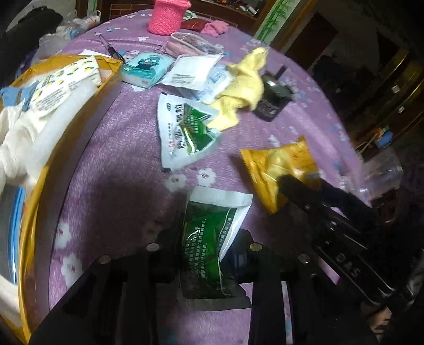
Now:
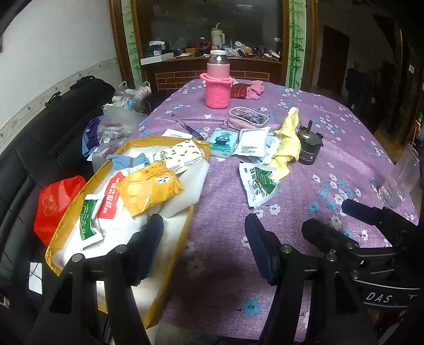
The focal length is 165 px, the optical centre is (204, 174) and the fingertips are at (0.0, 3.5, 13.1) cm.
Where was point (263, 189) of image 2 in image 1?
[190, 141]
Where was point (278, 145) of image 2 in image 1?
[229, 83]
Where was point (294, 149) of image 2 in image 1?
[252, 92]
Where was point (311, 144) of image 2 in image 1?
[276, 95]
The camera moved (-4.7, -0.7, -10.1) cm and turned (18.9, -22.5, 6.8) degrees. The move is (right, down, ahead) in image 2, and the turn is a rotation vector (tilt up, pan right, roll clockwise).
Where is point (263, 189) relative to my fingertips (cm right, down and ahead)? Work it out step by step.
Same point in image 1: (190, 141)
Lens distortion: small
Corrected for the turn = (190, 141) rotated by (-18.9, 22.5, -6.8) degrees = (256, 194)
Parallax in x = 256 - 263 = -7 px, too small to triangulate
Depth by eye ≈ 24.8 cm
Right of the camera ≈ 9.4 cm
Down from the camera ≈ 2.4 cm
From the fingertips = (right, down, depth) - fingertips = (9.4, 2.4, 24.8) - (0.0, 3.5, 13.1) = (9.4, -1.1, 11.7) cm
Between the fingers? no
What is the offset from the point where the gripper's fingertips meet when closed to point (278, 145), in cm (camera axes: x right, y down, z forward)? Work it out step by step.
Same point in image 1: (229, 83)
Lens distortion: too large to triangulate
Depth by eye ≈ 30.0 cm
Right of the camera ≈ 14.9 cm
Down from the camera ≈ -5.7 cm
From the fingertips = (right, down, depth) - fingertips = (14.9, -5.7, 30.0) - (0.0, 3.5, 13.1) = (14.9, -9.2, 16.9) cm
Between the fingers? no
